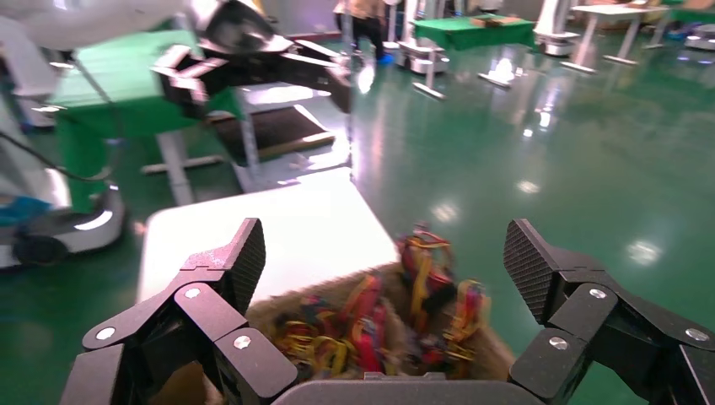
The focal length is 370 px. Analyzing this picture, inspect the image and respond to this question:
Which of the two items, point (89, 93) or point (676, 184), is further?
point (676, 184)

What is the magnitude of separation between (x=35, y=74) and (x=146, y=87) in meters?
2.37

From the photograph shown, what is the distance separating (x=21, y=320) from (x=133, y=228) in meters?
0.65

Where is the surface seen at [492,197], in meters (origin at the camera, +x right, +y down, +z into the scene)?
(0.751, -0.050, 2.078)

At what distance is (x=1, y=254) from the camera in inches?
67.10

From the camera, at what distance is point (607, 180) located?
7.351ft

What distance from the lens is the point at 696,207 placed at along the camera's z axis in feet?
6.62

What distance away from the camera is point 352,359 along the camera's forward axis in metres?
0.41

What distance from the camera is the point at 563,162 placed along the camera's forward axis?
2.42 m

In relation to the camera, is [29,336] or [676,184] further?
[676,184]

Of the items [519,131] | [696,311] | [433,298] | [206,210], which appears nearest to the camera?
[433,298]

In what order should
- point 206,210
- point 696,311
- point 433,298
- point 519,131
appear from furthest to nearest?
point 519,131 > point 696,311 > point 206,210 > point 433,298

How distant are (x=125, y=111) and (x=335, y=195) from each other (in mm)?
801

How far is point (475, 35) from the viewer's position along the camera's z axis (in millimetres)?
2516

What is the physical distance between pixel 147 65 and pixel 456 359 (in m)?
1.71

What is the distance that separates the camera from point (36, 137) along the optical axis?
2.86m

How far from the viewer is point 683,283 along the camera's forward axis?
1555mm

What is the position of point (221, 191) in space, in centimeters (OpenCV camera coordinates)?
(-88.0, -9.9, 233.0)

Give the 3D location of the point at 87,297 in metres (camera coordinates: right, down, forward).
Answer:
(-1.262, 0.420, 1.685)

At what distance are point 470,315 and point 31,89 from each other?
381.1 cm

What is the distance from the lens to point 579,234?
1.82 metres

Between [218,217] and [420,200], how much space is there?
1260mm

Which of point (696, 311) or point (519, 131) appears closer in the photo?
point (696, 311)
